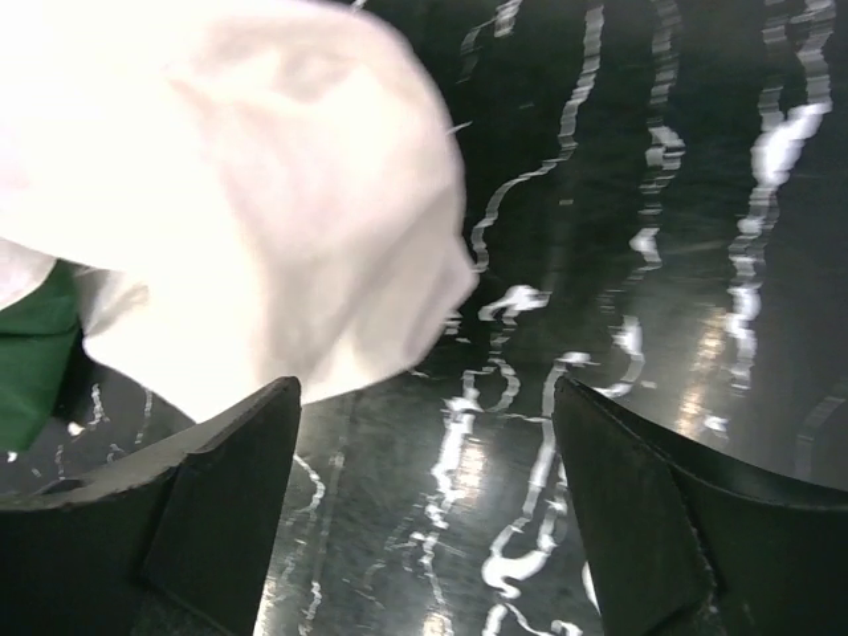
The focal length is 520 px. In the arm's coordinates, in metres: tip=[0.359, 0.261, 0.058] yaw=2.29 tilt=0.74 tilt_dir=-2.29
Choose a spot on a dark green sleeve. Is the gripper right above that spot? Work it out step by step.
Dark green sleeve: at (40, 325)
Going straight down, the gripper lands at: (439, 358)
Gap right in the picture ≈ -0.142 m
Gap up in the picture ≈ 0.014 m
Picture right, in the arm's axes = (cos(yaw), sin(yaw)) = (cos(2.29), sin(2.29)) = (-0.659, 0.752)
Picture up, in the arm's axes = (-sin(yaw), cos(yaw)) = (-0.752, -0.659)
Move = gap right · picture right + gap up · picture up = -0.142 · (-0.659, 0.752) + 0.014 · (-0.752, -0.659) = (0.083, -0.116) m
New position = tip + move = (0.359, 0.261) + (0.083, -0.116) = (0.442, 0.145) m
Distance to move = √(0.083² + (-0.116)²) = 0.143 m
Lined up (within 0.02 m)? 0.143 ≥ 0.02, so no
